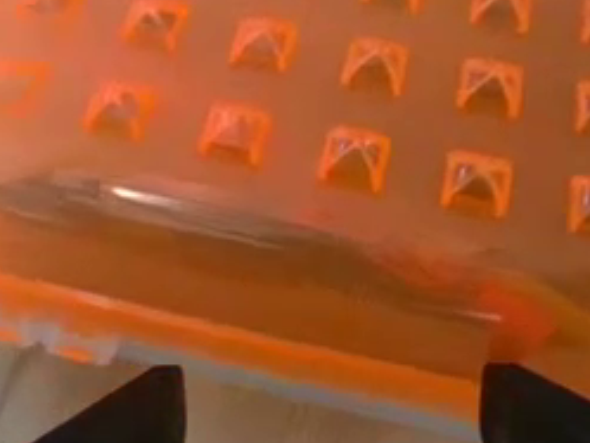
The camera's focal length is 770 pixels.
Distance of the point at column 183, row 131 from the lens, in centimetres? 10.9 cm
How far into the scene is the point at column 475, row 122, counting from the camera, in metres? 0.112 m
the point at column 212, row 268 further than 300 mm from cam No
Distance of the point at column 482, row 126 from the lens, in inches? 4.4 in
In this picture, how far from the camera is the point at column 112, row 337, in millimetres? 118 mm
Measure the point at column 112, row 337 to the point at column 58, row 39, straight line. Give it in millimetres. 46 mm
